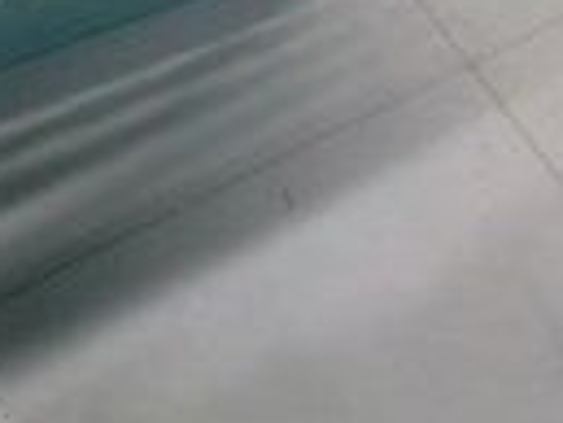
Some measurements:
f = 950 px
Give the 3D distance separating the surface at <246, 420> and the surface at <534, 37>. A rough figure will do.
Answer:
9 cm
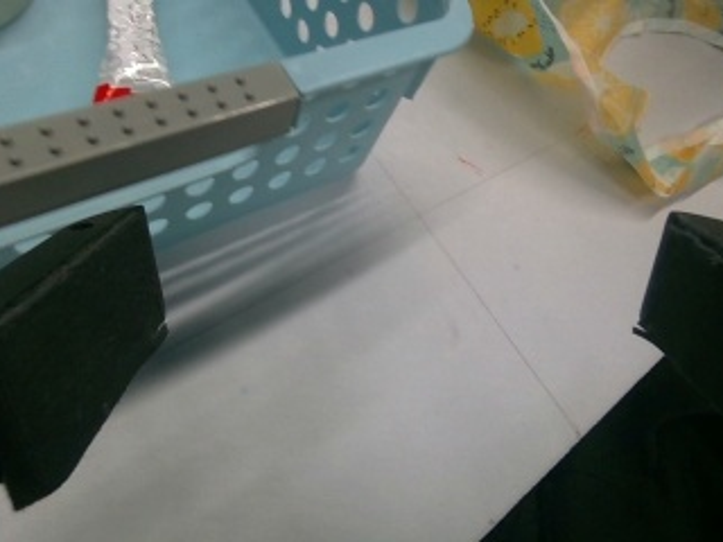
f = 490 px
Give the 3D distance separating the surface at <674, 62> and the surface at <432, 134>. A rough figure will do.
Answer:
20 cm
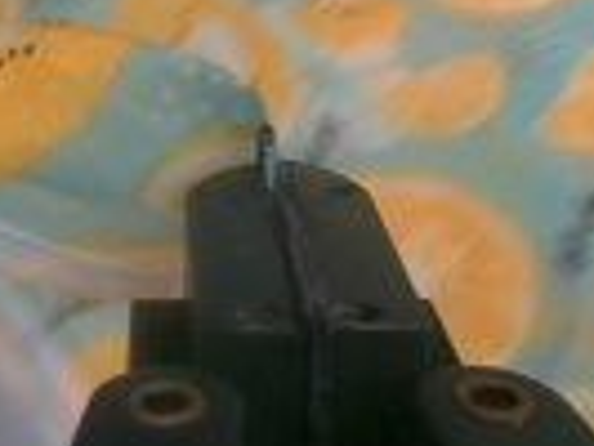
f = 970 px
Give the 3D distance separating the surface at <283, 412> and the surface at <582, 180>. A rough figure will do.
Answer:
15 cm
